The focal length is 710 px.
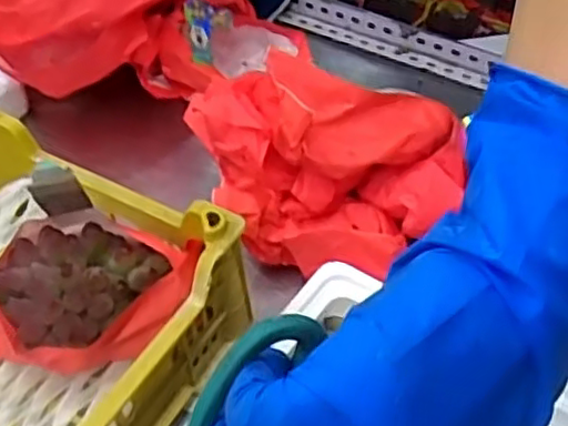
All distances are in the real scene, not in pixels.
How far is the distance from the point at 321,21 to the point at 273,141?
304 millimetres

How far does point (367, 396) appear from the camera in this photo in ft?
0.505

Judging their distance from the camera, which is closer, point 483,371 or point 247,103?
point 483,371

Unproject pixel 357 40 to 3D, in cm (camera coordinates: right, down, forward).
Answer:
(9.2, -21.4, 85.7)

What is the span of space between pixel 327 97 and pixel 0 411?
36.6cm

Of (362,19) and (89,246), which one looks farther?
(362,19)

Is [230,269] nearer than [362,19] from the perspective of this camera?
Yes

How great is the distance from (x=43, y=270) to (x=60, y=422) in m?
0.117

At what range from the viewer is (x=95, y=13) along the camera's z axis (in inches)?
27.81

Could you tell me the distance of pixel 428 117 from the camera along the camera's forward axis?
0.634m

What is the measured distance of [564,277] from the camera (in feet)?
0.568

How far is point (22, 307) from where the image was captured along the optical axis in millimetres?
533

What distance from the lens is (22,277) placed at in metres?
0.536

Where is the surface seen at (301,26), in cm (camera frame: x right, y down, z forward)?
(2.3, -23.7, 88.0)

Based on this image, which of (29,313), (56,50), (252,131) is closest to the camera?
(29,313)

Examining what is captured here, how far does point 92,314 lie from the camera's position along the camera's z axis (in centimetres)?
53.8

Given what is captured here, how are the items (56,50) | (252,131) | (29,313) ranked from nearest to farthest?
(29,313) < (252,131) < (56,50)

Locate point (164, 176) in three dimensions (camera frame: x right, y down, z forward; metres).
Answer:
(-0.129, -0.040, 0.782)

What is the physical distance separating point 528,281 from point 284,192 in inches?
19.01

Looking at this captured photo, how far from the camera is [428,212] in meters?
0.610

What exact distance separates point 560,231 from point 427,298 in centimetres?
3.9

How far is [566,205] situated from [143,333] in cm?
42.5

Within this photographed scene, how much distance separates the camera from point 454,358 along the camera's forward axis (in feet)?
0.529
